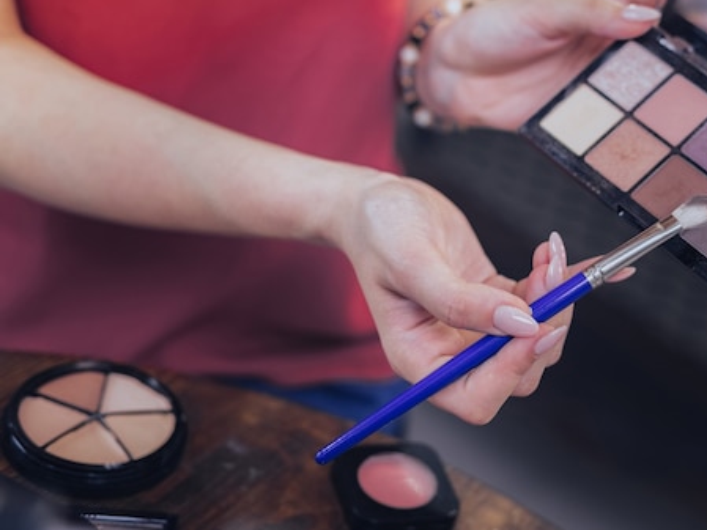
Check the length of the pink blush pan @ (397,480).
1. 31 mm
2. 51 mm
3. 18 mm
1.
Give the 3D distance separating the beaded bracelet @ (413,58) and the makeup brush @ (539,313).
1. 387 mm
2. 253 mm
2.
